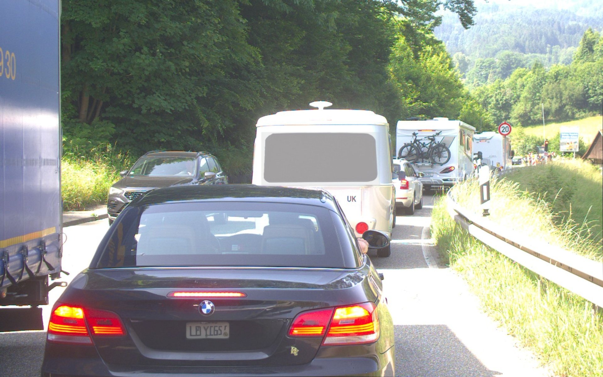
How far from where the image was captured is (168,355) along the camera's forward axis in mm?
4692

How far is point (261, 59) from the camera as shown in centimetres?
3700

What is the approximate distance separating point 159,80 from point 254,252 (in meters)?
28.2

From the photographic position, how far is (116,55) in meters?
33.5

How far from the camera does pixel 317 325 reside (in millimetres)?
4780

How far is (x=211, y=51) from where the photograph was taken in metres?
34.6

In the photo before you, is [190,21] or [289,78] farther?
[289,78]

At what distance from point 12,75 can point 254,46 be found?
30076 millimetres

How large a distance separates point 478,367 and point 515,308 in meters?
1.65

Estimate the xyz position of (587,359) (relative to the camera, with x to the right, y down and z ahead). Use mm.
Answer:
(1979, 1195, 7404)

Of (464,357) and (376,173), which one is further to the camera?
(376,173)

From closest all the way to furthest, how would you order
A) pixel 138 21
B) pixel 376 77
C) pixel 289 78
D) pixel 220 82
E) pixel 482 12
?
1. pixel 138 21
2. pixel 220 82
3. pixel 289 78
4. pixel 376 77
5. pixel 482 12

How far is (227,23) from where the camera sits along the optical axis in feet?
124

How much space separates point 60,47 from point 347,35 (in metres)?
43.6

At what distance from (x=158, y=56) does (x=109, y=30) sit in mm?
1898

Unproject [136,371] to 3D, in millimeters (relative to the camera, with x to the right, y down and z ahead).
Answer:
(-715, 815, 4726)

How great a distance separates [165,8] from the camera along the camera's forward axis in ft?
109

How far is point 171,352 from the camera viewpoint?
4687 millimetres

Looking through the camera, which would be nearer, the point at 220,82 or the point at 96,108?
the point at 96,108

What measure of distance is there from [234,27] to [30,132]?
31.5 meters

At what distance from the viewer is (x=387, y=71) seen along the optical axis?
68.0m

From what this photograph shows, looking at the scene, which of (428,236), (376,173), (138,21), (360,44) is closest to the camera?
(376,173)

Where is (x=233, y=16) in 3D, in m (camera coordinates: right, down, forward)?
(-2.29, -5.78, 37.34)
